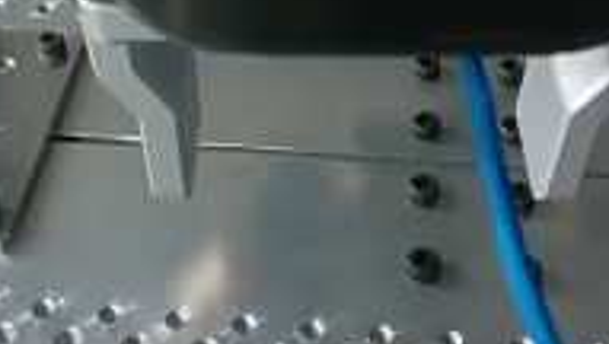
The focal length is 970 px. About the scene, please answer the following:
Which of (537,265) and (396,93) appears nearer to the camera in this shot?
(537,265)

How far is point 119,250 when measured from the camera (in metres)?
0.304

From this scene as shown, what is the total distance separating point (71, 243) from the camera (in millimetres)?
306

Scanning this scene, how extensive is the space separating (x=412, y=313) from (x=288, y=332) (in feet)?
0.122

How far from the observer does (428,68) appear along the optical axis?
0.352 metres

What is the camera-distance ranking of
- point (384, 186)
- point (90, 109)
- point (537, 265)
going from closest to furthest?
point (537, 265) < point (384, 186) < point (90, 109)

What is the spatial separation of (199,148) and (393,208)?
7.2cm

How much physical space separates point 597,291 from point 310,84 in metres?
0.125

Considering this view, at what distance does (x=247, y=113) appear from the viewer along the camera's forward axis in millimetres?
343

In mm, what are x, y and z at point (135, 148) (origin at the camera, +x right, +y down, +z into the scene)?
(-58, -8, 332)

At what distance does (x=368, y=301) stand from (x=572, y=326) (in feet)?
0.194

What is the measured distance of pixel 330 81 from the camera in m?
0.354

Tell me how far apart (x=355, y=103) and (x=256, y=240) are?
2.74 inches

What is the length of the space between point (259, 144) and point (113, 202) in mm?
53

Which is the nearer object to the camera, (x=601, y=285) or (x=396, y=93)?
(x=601, y=285)

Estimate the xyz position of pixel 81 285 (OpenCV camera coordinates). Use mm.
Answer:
(-68, 34, 296)

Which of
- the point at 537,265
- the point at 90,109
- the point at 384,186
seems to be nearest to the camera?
the point at 537,265

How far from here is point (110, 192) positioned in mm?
320

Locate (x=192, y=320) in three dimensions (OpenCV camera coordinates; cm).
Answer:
(-3.3, 4.4, 28.7)

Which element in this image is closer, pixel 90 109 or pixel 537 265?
pixel 537 265

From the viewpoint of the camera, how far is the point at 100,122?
1.116 ft

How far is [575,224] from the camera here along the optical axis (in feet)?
1.014

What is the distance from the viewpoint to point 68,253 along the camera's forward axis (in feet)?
0.996
